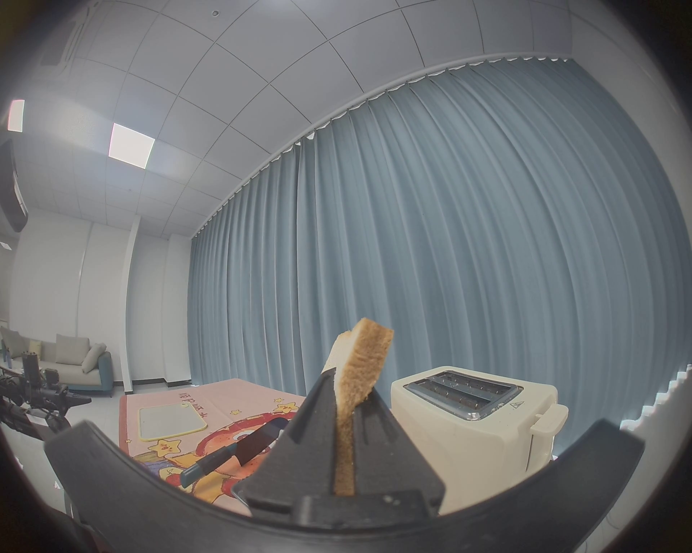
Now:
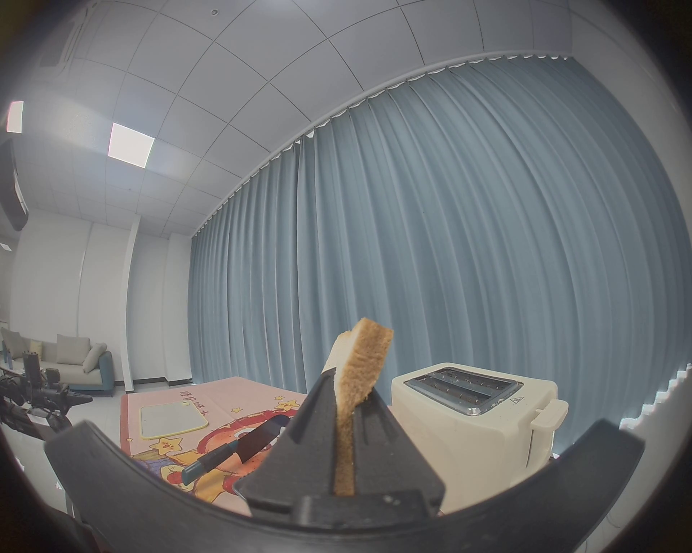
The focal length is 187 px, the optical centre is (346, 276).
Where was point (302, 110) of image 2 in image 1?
[302, 112]
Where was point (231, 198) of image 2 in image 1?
[231, 200]
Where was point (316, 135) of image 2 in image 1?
[316, 137]
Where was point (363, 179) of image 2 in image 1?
[363, 181]
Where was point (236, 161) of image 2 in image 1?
[236, 163]
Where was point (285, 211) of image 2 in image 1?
[285, 213]
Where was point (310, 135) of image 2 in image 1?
[311, 137]
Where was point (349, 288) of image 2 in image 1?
[348, 290]
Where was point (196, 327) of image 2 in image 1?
[196, 328]
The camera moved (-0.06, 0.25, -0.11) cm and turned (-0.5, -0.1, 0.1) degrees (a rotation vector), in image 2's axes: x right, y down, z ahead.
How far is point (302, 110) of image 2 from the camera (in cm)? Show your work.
Same point in image 1: (302, 112)
Lens distortion: too large to triangulate
Depth ≈ 137.4 cm
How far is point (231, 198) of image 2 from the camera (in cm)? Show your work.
Same point in image 1: (231, 200)
Lens distortion: too large to triangulate
Depth ≈ 228.2 cm
